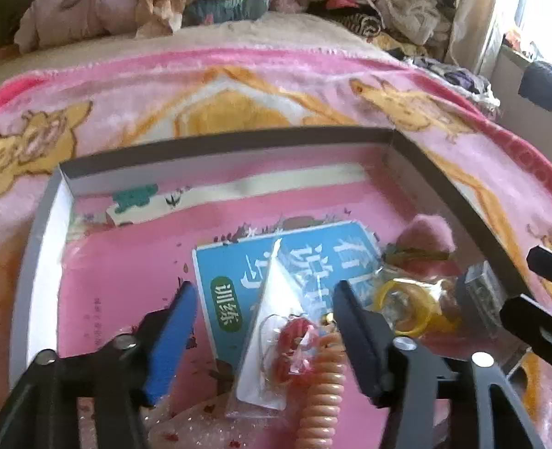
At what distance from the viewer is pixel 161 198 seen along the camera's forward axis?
20.0 centimetres

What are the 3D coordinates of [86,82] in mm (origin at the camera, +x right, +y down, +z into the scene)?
(-301, -227, 335)

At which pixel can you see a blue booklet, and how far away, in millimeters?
[250,275], 164 millimeters

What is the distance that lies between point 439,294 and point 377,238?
0.064 m

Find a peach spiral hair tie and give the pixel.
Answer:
(321, 400)

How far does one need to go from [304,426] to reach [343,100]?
39.0 centimetres

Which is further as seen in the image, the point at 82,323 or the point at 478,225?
the point at 478,225

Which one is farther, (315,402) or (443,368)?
(315,402)

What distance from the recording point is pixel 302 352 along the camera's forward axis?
0.122 metres

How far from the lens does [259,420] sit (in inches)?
4.19

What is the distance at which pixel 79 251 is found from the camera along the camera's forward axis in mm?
160

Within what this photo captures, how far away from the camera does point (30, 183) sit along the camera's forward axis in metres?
0.196

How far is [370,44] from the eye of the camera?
2.557ft

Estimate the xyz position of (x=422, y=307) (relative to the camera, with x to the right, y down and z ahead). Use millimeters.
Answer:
(87, 49, 146)

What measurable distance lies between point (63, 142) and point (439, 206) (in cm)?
38.4

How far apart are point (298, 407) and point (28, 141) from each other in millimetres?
394

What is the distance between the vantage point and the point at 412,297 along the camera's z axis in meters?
0.151

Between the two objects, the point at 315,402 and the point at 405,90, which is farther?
the point at 405,90

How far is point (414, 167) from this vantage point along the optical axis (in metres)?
0.238
